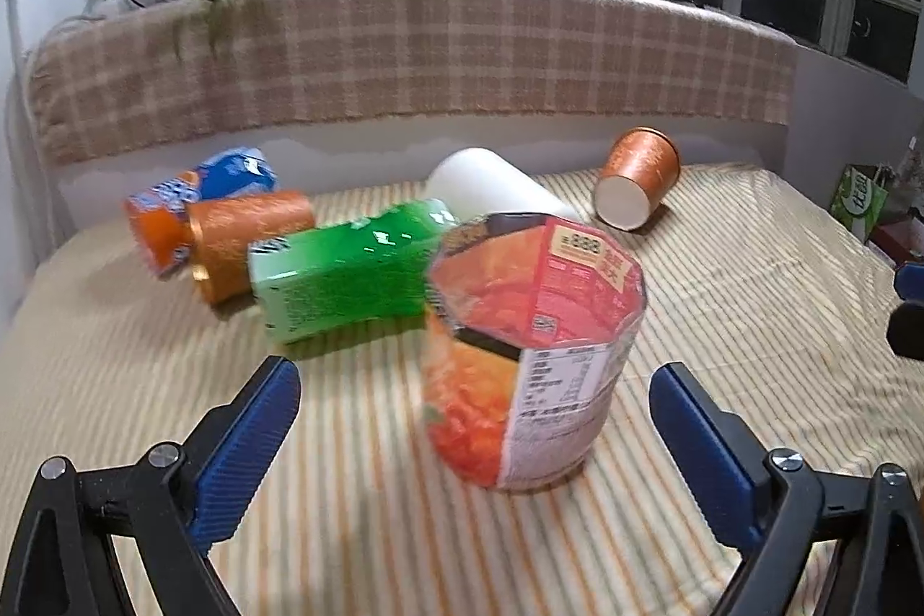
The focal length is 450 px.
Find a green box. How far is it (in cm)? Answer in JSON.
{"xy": [354, 275], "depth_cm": 22.4}
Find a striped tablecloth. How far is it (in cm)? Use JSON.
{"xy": [397, 542], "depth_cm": 15.1}
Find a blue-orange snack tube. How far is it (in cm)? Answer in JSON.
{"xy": [164, 226], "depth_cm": 25.6}
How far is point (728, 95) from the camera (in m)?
0.469
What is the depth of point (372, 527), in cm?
15.6
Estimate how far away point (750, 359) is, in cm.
24.1
